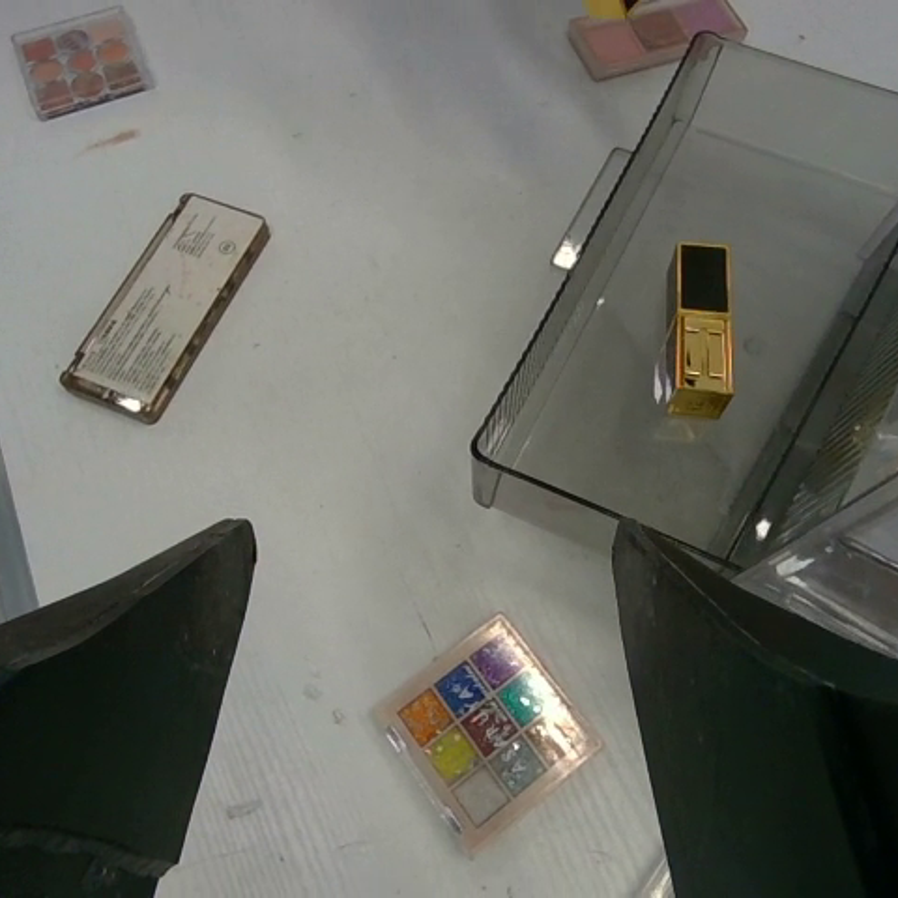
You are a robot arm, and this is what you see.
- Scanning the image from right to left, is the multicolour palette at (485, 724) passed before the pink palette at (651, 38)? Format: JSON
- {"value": "no"}
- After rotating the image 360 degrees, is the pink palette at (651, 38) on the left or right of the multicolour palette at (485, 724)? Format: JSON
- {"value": "right"}
